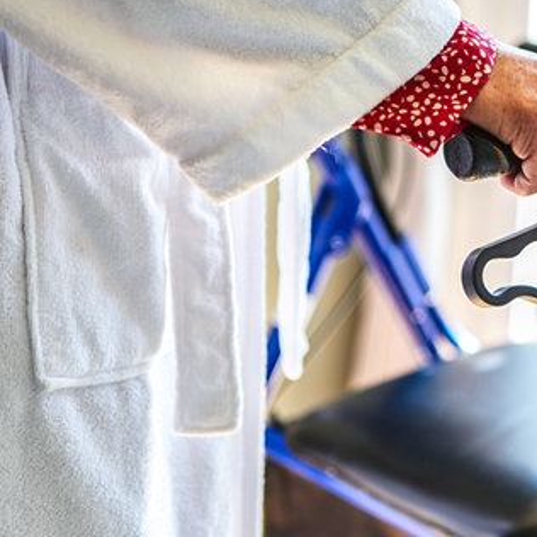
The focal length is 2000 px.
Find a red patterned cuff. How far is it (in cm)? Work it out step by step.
Location: (437, 94)
Edges: (386, 135), (491, 38)
Size in pixels = sqrt((491 - 386)^2 + (135 - 38)^2) = 143 px
Actual size: about 8.6 cm
Distance = focal length * actual size / size in pixels = 2000 * 8.6 / 143 = 120.3 cm
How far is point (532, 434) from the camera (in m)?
1.728
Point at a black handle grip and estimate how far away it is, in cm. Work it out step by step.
Location: (480, 155)
Edges: (442, 148), (520, 163)
Size in pixels = sqrt((520 - 442)^2 + (163 - 148)^2) = 79 px
Actual size: about 4.8 cm
Distance = focal length * actual size / size in pixels = 2000 * 4.8 / 79 = 121.5 cm
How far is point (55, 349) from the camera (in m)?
1.239
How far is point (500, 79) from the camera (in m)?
1.214
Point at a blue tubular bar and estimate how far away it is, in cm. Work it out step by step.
Location: (378, 247)
Edges: (311, 155), (435, 361)
Size in pixels = sqrt((435 - 311)^2 + (361 - 155)^2) = 240 px
Actual size: about 24.2 cm
Distance = focal length * actual size / size in pixels = 2000 * 24.2 / 240 = 201.7 cm
